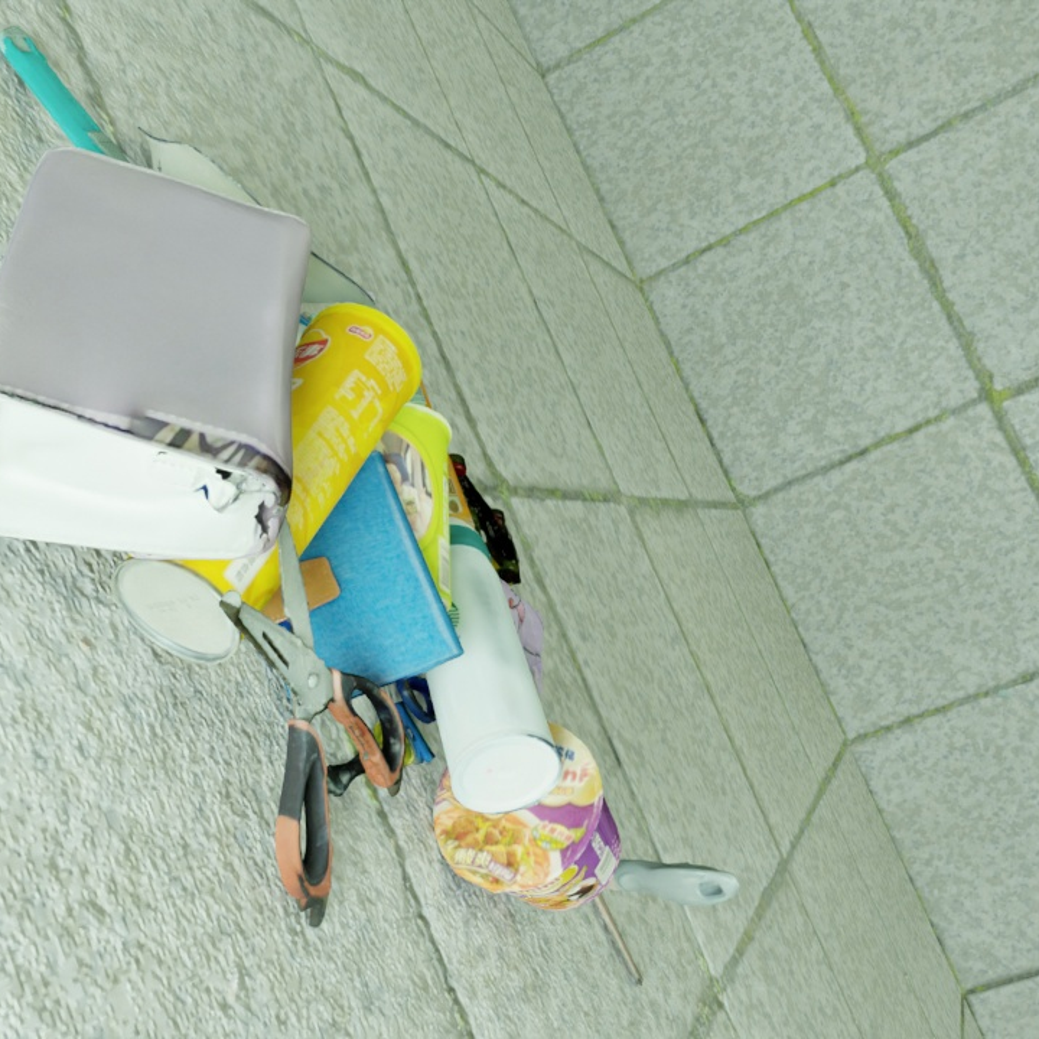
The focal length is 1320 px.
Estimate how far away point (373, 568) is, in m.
0.74
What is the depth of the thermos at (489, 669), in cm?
85.9
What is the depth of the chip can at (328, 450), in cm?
68.5
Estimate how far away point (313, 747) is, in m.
0.66
